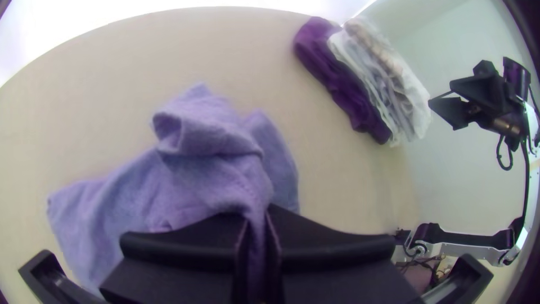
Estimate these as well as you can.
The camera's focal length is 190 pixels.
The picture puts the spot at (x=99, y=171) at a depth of 18.0 cm.
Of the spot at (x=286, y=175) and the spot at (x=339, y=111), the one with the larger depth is the spot at (x=339, y=111).
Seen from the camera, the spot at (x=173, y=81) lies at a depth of 24.6 cm.
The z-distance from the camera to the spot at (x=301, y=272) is 4.0 cm.
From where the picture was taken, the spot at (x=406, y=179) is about 48.7 cm away.
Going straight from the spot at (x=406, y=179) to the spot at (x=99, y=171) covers 74.6 cm.
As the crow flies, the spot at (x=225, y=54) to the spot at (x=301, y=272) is 32.8 cm.
